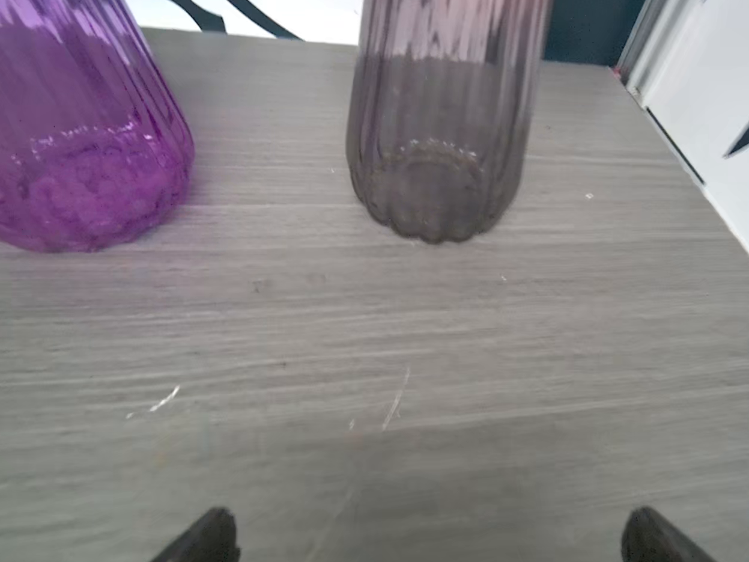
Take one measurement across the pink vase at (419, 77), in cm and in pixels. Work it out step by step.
Actual size ≈ 8.3 cm
Opposite edges: (355, 69), (535, 92)
Size in pixels = √((535 − 355)² + (92 − 69)²) = 181 px
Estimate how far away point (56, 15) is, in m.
0.145
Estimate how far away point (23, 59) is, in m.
0.141
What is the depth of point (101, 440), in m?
0.153
